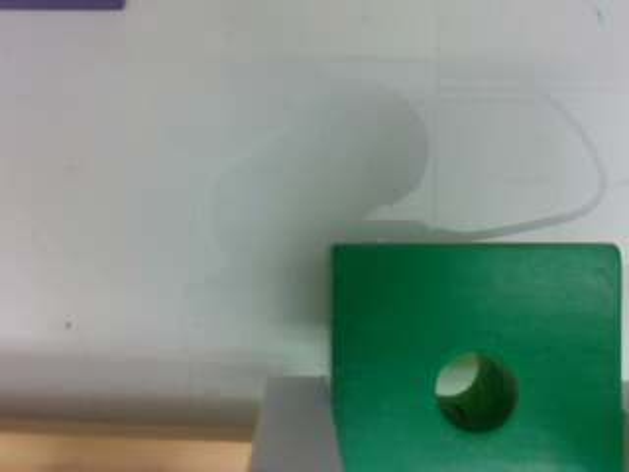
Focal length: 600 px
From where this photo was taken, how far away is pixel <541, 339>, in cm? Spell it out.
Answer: Twelve centimetres
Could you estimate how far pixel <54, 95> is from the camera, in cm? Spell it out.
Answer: Eighteen centimetres
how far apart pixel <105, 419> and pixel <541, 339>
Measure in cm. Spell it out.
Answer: Twelve centimetres
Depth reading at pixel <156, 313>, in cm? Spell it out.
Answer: Eighteen centimetres
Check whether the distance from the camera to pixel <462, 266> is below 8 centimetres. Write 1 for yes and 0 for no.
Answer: 0
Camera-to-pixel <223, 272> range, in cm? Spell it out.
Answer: Eighteen centimetres
